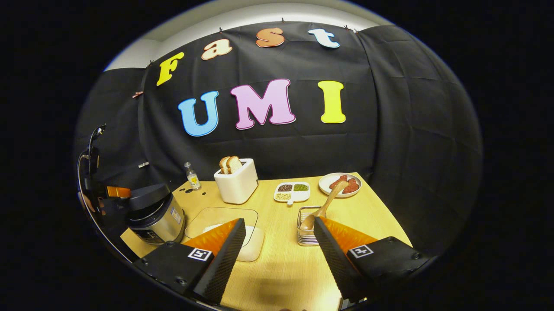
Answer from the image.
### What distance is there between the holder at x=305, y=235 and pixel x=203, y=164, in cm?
82.7 centimeters.

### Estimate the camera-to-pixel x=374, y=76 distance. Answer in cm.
66.0 centimeters.

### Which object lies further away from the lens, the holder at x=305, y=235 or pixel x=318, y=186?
Pixel x=318, y=186.

